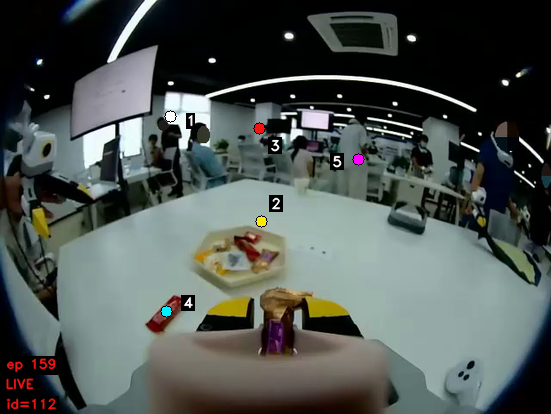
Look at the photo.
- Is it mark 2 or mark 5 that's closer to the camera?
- Mark 2, by the look of it.
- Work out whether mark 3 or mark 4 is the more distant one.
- Mark 3 is the farther one.
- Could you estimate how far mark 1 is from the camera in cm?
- About 382.1 centimeters.
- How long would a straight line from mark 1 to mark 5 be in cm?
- roughly 474.9 centimeters
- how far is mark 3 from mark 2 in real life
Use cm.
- 594.2 centimeters
